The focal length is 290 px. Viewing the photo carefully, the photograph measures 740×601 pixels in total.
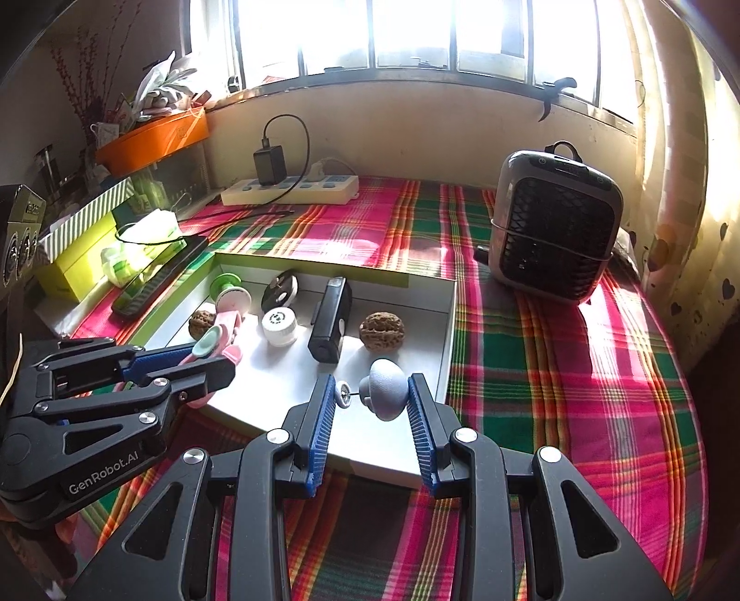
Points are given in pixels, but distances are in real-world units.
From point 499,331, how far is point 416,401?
0.15m

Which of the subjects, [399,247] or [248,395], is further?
[399,247]

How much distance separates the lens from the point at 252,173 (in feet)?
1.76

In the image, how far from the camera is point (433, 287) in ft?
0.71

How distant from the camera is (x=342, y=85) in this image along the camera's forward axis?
0.39 meters

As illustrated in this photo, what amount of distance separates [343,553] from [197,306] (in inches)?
9.77

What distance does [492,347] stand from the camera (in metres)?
0.20

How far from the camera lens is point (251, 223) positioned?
0.39 metres

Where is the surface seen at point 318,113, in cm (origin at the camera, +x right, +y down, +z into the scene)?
(-9.1, -36.5, 43.4)

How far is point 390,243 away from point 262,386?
20.9cm

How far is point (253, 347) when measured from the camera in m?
0.21

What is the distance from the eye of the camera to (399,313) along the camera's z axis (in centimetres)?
23.1

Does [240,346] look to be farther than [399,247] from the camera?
No

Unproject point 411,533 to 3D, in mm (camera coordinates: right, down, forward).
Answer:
(24, 120, 116)

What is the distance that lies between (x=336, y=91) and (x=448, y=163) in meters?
0.24

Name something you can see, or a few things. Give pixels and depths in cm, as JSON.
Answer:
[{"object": "grey heater", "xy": [555, 227], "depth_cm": 18.7}, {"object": "grey mushroom-shaped knob", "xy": [386, 391], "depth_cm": 10.4}, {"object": "plaid cloth", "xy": [555, 370], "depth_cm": 18.2}]

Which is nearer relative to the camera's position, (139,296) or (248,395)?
(248,395)

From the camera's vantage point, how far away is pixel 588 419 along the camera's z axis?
0.15m
